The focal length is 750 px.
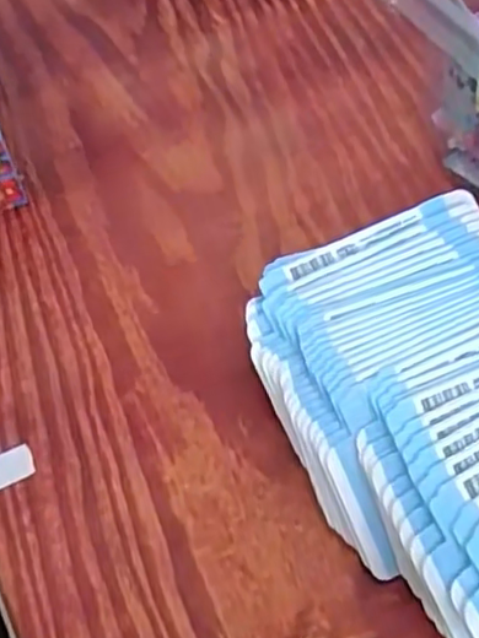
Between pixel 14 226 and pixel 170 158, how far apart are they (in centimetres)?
11.1

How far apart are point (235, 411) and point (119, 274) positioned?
0.111m

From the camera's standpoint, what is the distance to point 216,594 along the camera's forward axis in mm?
352

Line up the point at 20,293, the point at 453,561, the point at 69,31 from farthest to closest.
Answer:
the point at 69,31 > the point at 20,293 > the point at 453,561

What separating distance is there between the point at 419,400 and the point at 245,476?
0.310 ft

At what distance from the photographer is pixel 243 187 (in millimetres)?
476

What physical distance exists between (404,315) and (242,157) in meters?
0.178

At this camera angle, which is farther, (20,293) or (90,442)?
(20,293)

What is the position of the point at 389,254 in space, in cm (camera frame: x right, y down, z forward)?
(8.0, -3.5, 39.7)

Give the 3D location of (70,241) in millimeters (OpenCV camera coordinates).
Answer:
(-102, -48, 455)

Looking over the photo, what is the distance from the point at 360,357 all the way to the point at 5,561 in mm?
192

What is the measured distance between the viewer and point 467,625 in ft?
1.037

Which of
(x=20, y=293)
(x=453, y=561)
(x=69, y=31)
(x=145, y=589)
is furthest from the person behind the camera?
(x=69, y=31)

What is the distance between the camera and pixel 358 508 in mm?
347

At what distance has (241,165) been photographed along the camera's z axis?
49.0 centimetres

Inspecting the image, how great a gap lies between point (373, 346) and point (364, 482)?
0.065m

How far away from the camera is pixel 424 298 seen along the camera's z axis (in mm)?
380

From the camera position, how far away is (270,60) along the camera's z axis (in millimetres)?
542

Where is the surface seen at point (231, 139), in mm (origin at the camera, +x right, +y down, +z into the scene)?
(-5, -123, 504)

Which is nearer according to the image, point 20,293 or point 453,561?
point 453,561

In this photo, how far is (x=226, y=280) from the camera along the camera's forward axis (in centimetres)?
44.1

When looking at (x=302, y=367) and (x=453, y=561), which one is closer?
(x=453, y=561)

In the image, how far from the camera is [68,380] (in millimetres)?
404
